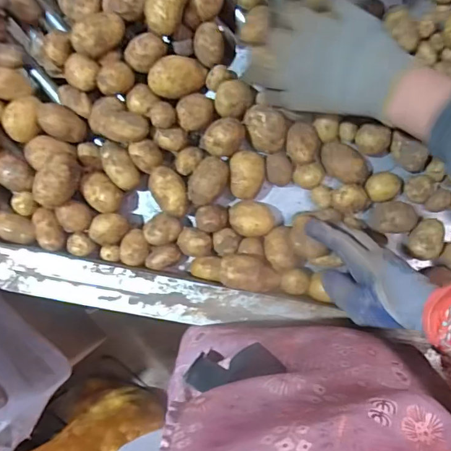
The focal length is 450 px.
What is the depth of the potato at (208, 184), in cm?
51.2
